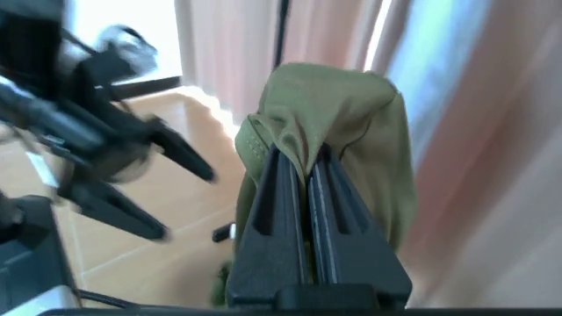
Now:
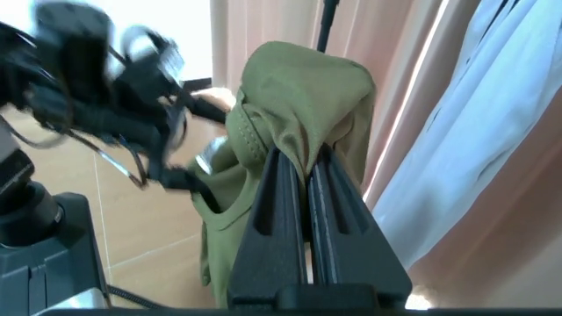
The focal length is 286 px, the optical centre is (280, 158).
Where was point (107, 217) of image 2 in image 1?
[77, 223]
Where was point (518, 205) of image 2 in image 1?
[464, 178]
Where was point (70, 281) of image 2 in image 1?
[35, 281]
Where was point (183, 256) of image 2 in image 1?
[160, 256]
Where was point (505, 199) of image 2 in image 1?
[453, 173]
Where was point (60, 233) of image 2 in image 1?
[21, 235]
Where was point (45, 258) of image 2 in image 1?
[6, 261]
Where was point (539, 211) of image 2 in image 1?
[480, 181]
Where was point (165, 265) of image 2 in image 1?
[141, 266]
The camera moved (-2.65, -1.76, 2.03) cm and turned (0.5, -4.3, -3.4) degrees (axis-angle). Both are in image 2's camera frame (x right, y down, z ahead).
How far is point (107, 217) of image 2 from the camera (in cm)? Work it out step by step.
In image 1: (77, 223)
Lens distortion: small
Corrected for the turn = (77, 223) rotated by (-0.5, 4.3, 3.4) degrees = (104, 211)
Shift in y = 211 − 217 = -6 px, too small to triangulate
Depth by eye ≈ 112.0 cm
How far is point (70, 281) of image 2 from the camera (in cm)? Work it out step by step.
In image 1: (35, 281)
Lens distortion: small
Corrected for the turn = (35, 281) rotated by (-0.5, 4.3, 3.4) degrees = (63, 263)
Shift in y = 263 − 281 = -18 px
Pixels from centre = 263 − 158 = 105 px
Depth = (focal length × move down − pixels from centre × move ahead) / shift = (286 × (-1.76) − 105 × 2.03) / (-18) = (-503.36 − 213.15) / (-18) = -716.51 / (-18) = 39.8 cm
